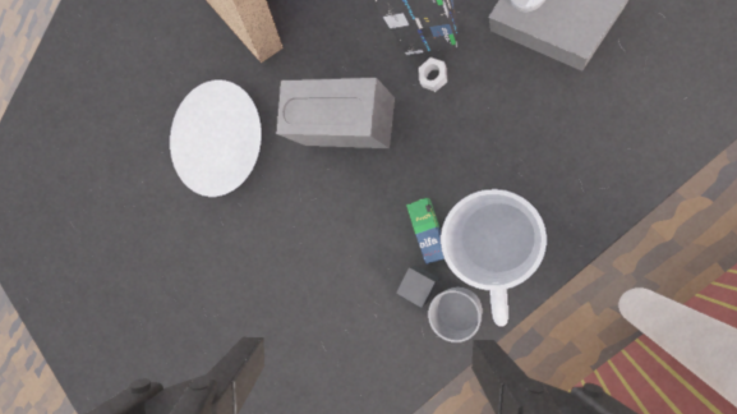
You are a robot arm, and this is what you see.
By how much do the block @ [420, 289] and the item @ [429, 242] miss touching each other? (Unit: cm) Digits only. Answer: 0.9
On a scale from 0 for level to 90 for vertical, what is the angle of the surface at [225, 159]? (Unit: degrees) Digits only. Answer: 0
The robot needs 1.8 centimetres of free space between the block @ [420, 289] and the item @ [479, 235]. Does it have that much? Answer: yes
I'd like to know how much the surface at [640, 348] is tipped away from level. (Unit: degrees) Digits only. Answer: 90
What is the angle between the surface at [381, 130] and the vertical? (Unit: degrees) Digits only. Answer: 0
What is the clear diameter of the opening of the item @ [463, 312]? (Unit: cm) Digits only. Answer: 4.6
